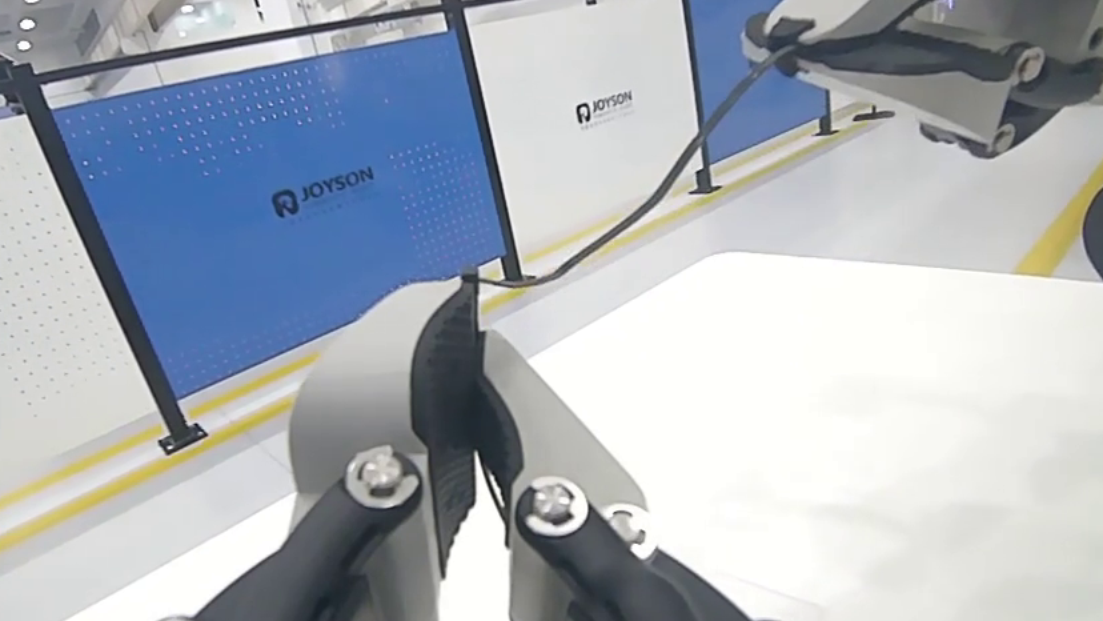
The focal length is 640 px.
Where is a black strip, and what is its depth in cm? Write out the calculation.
Location: (25, 85)
Endpoints: (12, 74), (186, 446)
Span in pixels = √((186 − 12)² + (446 − 74)²) = 411 px
Actual span ≈ 117.6 cm
Depth = focal length × actual span / span in pixels = 640 × 117.6 / 411 = 183.1 cm
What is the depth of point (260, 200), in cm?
216.8
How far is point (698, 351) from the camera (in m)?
0.543
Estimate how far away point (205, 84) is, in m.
2.039
